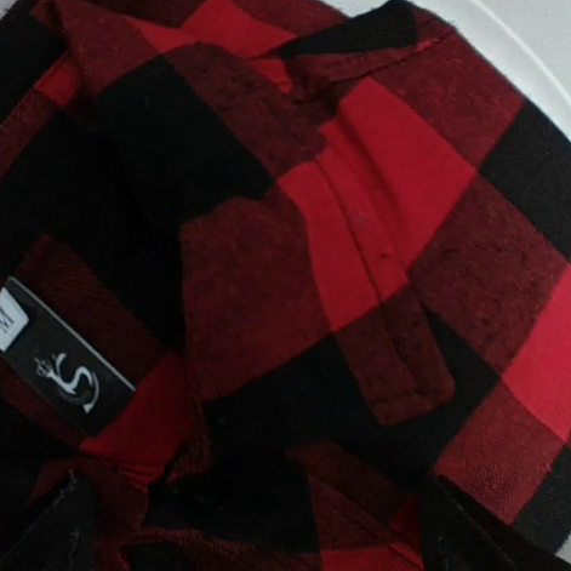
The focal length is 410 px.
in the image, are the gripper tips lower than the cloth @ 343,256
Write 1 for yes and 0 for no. 1.
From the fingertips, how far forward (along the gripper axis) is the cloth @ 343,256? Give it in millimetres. 17 mm.
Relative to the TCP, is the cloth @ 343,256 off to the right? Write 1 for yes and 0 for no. 1
